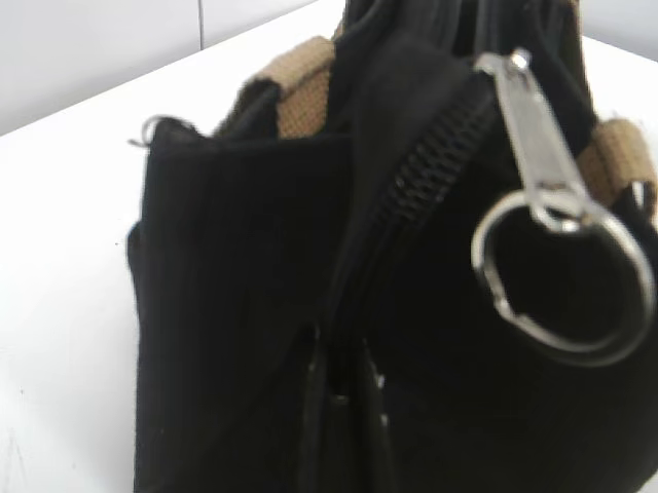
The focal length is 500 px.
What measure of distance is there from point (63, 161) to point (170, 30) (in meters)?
0.22

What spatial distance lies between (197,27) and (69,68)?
140mm

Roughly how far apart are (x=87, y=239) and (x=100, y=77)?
0.750 ft

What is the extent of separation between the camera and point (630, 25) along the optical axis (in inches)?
23.28

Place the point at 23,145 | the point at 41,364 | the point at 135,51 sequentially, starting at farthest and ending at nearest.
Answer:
the point at 135,51 → the point at 23,145 → the point at 41,364

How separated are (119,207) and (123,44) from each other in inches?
8.81

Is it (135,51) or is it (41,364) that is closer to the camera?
(41,364)

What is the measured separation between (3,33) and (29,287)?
22.3cm

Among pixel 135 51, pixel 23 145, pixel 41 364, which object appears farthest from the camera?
pixel 135 51

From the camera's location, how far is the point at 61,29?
1.349 feet

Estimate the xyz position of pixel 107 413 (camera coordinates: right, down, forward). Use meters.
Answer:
(-0.103, 0.083, 0.233)

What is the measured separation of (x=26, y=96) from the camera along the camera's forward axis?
411mm

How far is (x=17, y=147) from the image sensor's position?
1.111ft

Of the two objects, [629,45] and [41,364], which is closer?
[41,364]

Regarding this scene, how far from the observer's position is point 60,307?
26.4 cm

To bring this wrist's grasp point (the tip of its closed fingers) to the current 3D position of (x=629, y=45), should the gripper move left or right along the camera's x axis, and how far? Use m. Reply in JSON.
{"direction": "right", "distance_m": 0.348}

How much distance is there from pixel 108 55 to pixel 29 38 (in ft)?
0.24

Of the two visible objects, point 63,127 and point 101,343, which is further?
point 63,127

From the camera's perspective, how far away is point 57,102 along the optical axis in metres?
0.43

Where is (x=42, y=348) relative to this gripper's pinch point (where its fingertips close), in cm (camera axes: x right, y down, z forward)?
(-14.3, 2.4, 12.8)

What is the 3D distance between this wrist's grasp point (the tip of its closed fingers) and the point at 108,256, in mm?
214

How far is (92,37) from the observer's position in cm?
43.6

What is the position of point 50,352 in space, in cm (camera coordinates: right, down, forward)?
(-13.7, 5.9, 24.7)

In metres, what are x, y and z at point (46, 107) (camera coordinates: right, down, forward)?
(-0.241, -0.106, 0.430)

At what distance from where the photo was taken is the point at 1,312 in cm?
25.6

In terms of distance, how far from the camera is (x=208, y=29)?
52.6 centimetres
